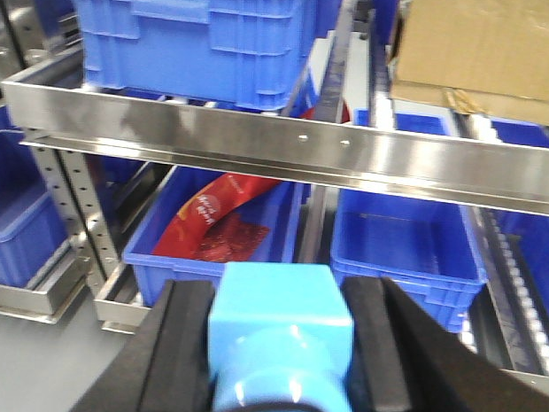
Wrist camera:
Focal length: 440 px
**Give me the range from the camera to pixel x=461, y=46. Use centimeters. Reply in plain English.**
Pixel x=461, y=46 is at a depth of 64.3 centimeters.

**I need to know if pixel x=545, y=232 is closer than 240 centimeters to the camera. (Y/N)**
Y

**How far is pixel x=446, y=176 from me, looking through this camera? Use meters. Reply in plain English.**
Pixel x=446, y=176 is at a depth of 0.639 meters.

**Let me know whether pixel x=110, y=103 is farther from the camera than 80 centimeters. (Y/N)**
N

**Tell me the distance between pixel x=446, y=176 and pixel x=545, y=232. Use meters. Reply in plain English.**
Between pixel x=446, y=176 and pixel x=545, y=232, the distance is 0.702 meters.

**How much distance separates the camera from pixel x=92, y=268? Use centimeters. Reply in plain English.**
Pixel x=92, y=268 has a depth from the camera of 106.1 centimeters.

